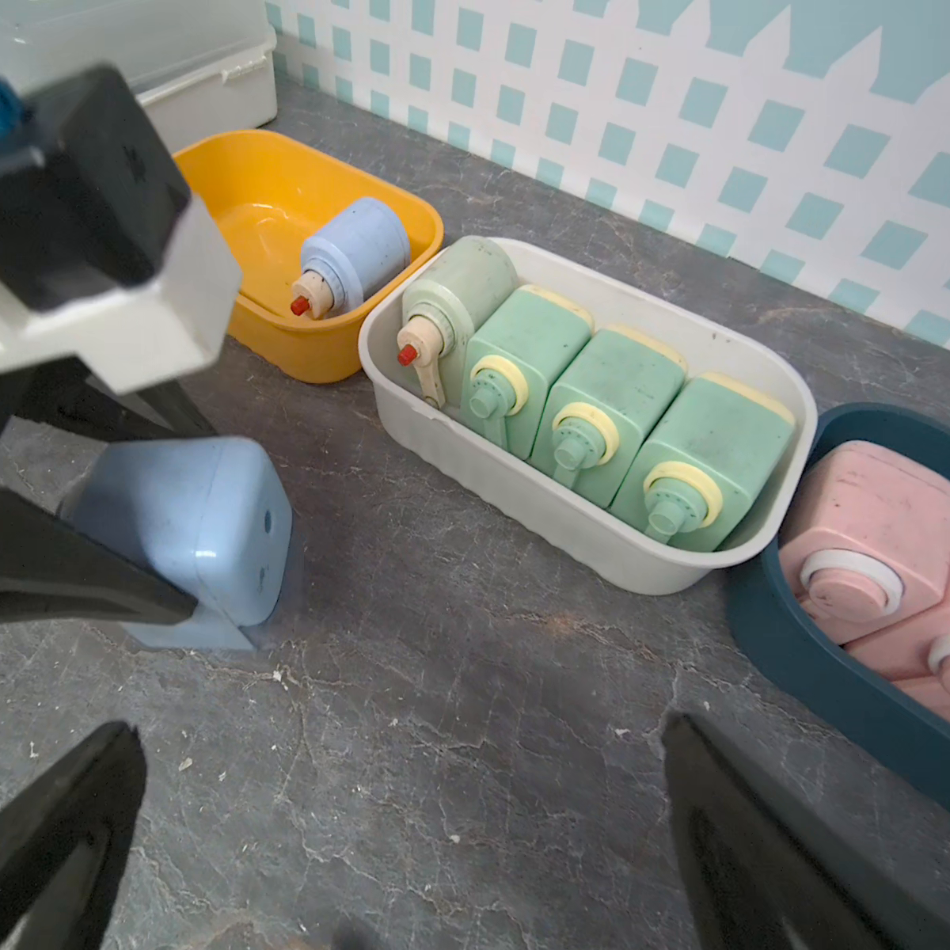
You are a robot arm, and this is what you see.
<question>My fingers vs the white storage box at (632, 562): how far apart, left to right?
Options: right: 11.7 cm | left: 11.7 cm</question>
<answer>right: 11.7 cm</answer>
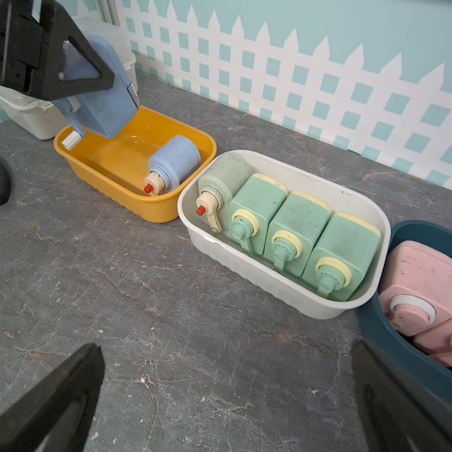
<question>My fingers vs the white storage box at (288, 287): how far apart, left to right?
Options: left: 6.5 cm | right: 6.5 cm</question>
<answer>right: 6.5 cm</answer>
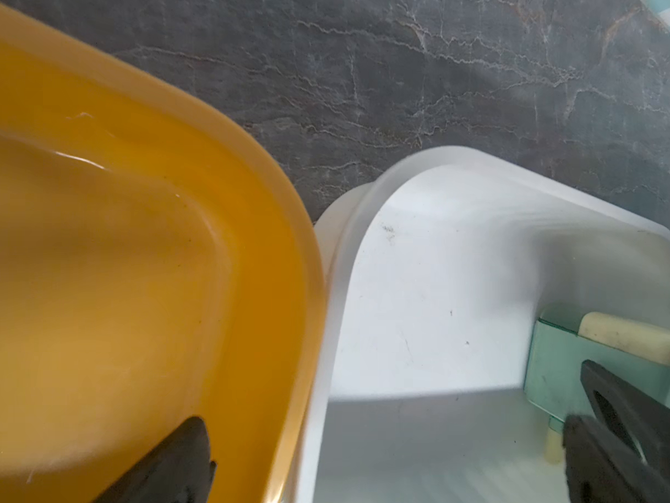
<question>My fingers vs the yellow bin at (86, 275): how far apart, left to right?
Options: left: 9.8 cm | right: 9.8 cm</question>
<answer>left: 9.8 cm</answer>
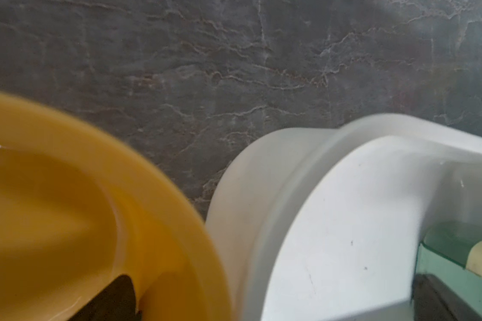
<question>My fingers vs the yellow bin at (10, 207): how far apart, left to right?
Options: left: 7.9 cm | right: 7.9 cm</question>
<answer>left: 7.9 cm</answer>
